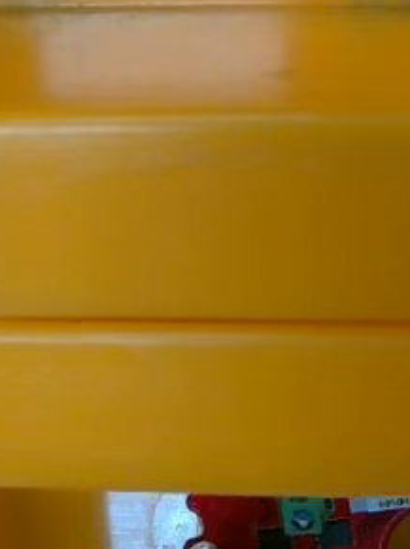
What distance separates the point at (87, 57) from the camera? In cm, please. It's 10.1 cm away.
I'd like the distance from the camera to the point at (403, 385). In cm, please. It's roughly 5.5 cm from the lens.
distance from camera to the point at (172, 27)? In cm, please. It's 10.6 cm away.
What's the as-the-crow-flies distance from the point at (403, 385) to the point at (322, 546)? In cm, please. About 8.8 cm.
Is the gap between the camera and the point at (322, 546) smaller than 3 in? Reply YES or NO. NO
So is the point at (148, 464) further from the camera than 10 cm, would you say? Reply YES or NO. NO
